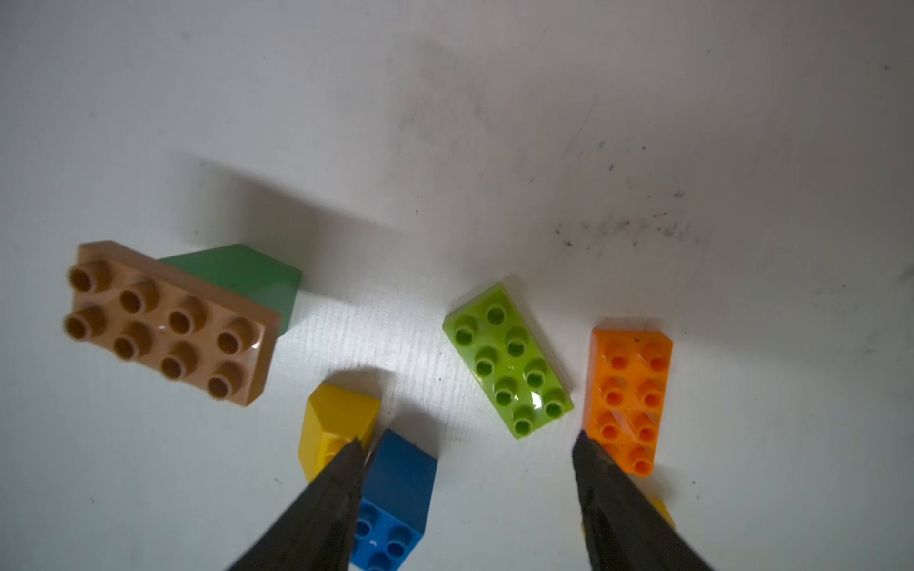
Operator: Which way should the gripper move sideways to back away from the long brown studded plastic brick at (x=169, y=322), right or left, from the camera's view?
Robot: right
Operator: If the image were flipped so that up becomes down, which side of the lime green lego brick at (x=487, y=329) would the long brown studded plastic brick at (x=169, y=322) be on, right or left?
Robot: left
